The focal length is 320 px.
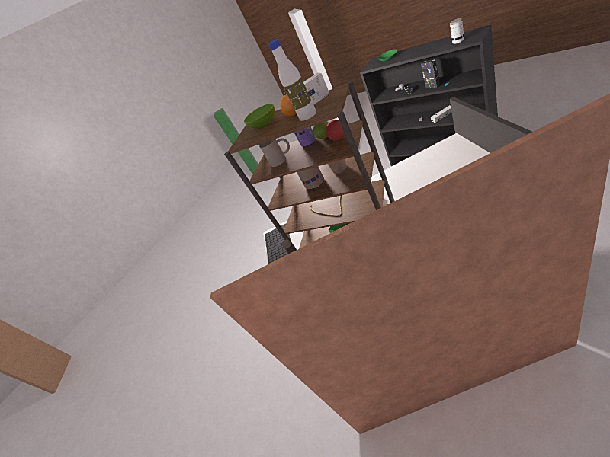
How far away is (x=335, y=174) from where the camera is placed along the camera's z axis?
1234 millimetres

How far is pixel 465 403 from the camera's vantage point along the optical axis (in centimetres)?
153.3

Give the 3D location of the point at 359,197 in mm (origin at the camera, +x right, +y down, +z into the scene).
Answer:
(224, -127, 1300)

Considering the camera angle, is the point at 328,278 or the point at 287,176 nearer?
the point at 328,278

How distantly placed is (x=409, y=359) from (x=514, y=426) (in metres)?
0.61

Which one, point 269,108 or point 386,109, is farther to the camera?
point 386,109

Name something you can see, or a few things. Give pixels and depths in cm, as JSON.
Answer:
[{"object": "mug", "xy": [274, 151], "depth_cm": 115.6}, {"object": "bowl", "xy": [259, 113], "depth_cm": 118.0}, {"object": "box", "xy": [316, 87], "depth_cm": 104.3}, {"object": "bottle", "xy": [293, 83], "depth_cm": 92.9}]

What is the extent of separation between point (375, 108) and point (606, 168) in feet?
6.22

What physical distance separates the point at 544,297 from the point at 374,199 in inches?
30.11

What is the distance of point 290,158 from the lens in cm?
118.6

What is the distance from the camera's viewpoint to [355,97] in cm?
109.1

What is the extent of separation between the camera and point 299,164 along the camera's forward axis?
1121mm

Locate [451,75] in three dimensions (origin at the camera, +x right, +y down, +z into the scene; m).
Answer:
(1.042, -1.091, 2.258)

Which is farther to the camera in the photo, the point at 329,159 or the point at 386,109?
the point at 386,109

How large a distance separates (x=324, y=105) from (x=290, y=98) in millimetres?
118

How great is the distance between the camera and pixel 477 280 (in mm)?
1060

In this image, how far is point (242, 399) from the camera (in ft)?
6.80

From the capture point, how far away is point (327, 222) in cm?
128.1
